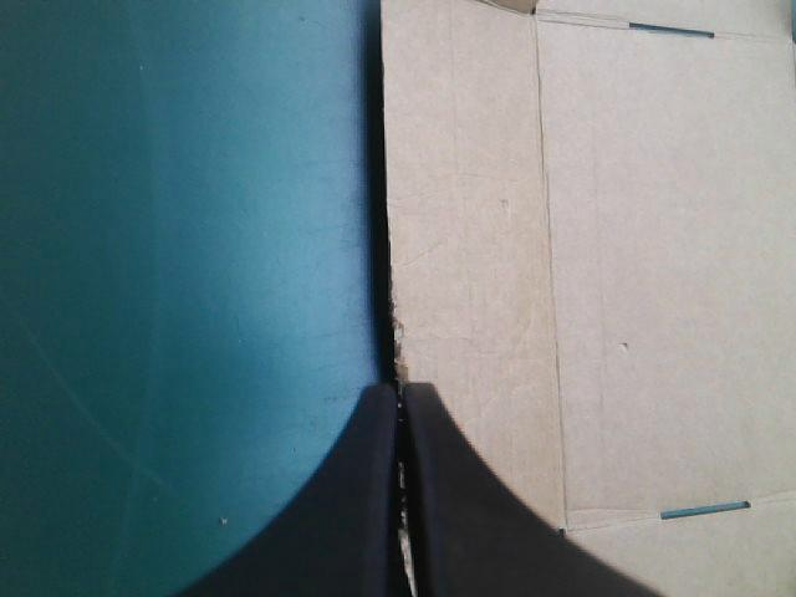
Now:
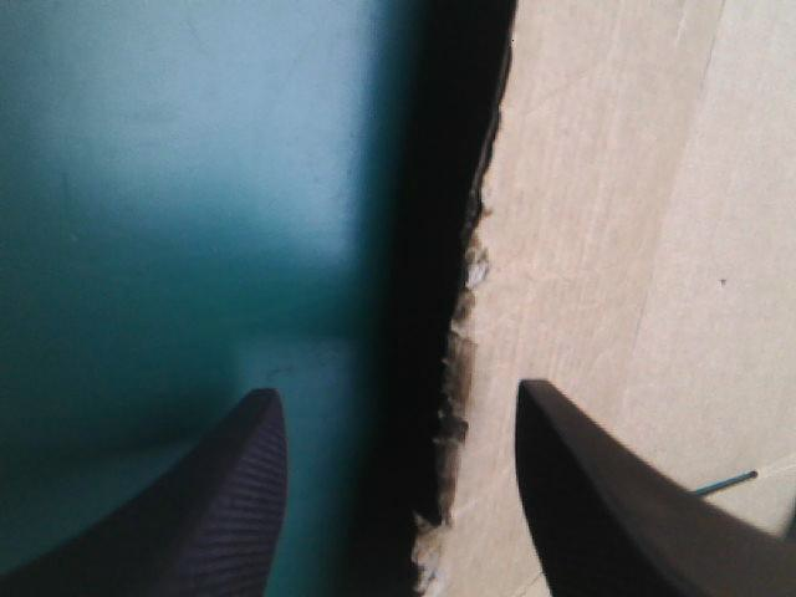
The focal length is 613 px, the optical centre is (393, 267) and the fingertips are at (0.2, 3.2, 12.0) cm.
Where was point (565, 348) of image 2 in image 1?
[475, 373]
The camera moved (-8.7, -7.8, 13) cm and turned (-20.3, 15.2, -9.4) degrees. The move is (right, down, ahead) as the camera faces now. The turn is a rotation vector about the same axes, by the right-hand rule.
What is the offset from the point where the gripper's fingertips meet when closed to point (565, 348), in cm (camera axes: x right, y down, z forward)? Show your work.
Match in image 1: (475, 373)
Lens distortion: small
Corrected for the turn = (475, 373) rotated by (20.3, -15.2, 9.4) degrees = (310, 152)
Parallax in x = 310 - 565 = -255 px
Pixels from centre = 310 - 393 = -83 px
Depth = (focal length * move right - pixels from centre * move ahead) / parallax = (613 * (-8.7) - (-83) * 13) / (-255) = (-5333.1 - (-1079)) / (-255) = -4254.1 / (-255) = 16.7 cm
Right of the camera = (x - centre x) * depth / focal length = (565 - 393) * 16.7 / 613 = 4.7 cm
Down from the camera = (y - centre y) * depth / focal length = (348 - 267) * 16.7 / 613 = 2.2 cm
Offset = (right, down, depth) - fingertips = (4.7, 2.2, 16.7) - (0.2, 3.2, 12.0) = (4.5, -1.0, 4.7) cm
Would closing now pinch that exact spot? no
